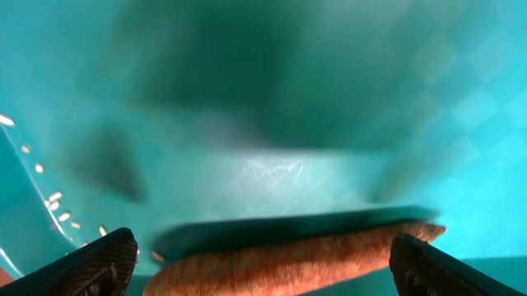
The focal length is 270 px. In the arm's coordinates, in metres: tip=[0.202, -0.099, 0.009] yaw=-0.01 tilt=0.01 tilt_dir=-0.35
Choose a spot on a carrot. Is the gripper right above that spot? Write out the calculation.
Carrot: at (290, 268)
Where the gripper would land: (261, 212)
Error right in the image ~ 0.011 m
Error up in the image ~ -0.014 m
Image right, in the arm's axes = (cos(yaw), sin(yaw)) = (cos(-0.01), sin(-0.01)) = (1.000, -0.010)
Image up, in the arm's axes = (-sin(yaw), cos(yaw)) = (0.010, 1.000)
Move = error right * image right + error up * image up = 0.011 * (1.000, -0.010) + (-0.014) * (0.010, 1.000) = (0.011, -0.014) m
New position = tip + move = (0.202, -0.099) + (0.011, -0.014) = (0.213, -0.113) m
Length of the move = sqrt(0.011**2 + (-0.014)**2) = 0.018 m
Lined up (within 0.02 m)? 0.018 < 0.02, so yes
